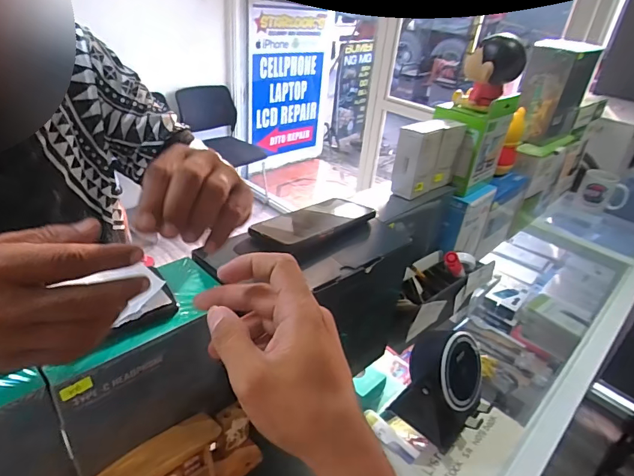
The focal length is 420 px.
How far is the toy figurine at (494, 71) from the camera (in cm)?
66.7
